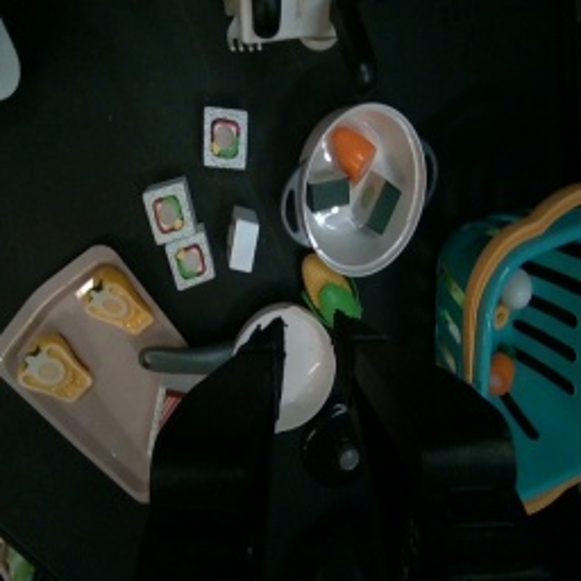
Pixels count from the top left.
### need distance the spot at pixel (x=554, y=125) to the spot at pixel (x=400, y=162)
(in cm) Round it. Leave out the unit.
21

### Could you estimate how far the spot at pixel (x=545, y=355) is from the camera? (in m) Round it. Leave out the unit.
0.43

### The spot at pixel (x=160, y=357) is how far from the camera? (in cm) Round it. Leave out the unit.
35

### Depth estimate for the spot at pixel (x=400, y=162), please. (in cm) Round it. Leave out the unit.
34

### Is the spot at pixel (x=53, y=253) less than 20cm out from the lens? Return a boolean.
False

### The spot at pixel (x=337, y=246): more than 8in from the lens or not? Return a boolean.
True

